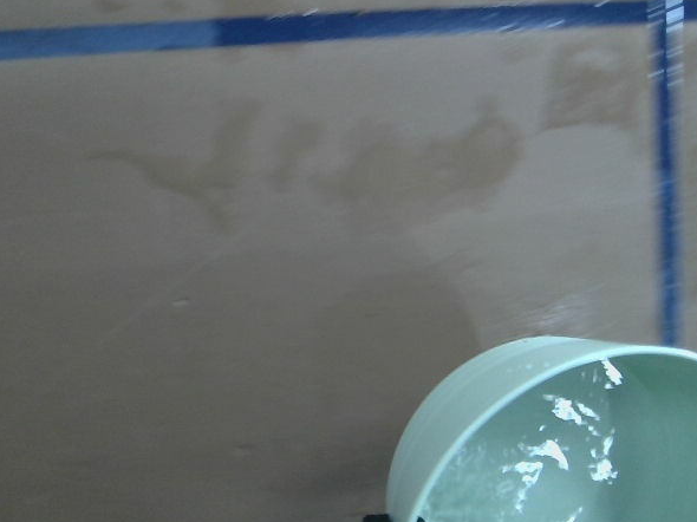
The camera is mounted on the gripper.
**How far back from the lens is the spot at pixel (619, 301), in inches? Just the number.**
9.4

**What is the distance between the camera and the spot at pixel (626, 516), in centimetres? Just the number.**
19.7

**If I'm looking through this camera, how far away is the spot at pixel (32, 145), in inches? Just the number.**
7.6

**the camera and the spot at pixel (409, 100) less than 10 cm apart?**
no

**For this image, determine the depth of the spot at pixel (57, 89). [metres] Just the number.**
0.193

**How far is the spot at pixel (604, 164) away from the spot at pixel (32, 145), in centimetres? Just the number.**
22.2

